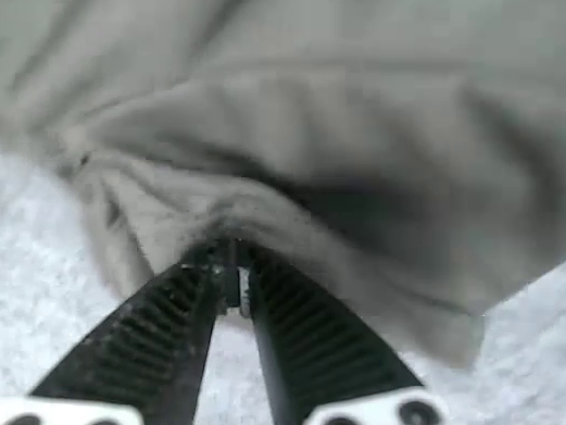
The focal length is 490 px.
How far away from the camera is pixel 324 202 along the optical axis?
0.420 ft

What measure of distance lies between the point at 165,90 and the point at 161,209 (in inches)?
1.28

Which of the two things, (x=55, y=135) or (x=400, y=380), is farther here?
(x=55, y=135)

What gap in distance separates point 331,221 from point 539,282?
0.066 meters

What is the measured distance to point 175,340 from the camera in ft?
0.315

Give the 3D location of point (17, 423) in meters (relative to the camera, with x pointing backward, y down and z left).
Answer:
(-0.075, 0.032, 0.040)

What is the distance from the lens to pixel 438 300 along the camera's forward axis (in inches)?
5.77

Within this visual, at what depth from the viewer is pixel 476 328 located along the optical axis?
15.4 cm

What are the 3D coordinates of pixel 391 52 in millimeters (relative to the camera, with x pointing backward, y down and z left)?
(-102, -33, -23)

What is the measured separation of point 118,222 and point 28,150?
0.096ft

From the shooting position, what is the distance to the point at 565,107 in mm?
105

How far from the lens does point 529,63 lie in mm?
101

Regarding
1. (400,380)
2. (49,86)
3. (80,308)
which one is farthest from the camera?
(80,308)

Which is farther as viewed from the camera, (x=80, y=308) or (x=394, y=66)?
(x=80, y=308)

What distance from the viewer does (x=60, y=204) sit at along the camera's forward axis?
13.8cm

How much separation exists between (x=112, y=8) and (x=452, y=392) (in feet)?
0.567

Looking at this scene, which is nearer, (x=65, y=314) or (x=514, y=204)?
(x=514, y=204)

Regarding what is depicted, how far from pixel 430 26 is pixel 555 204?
5.5 centimetres

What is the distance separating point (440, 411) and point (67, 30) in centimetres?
10.3

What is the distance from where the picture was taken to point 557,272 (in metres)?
0.145

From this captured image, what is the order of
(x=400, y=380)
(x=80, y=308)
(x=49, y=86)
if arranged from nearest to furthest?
(x=400, y=380) → (x=49, y=86) → (x=80, y=308)

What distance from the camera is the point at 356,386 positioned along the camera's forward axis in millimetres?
86

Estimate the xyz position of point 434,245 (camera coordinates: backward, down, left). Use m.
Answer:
(-0.133, 0.009, -0.040)
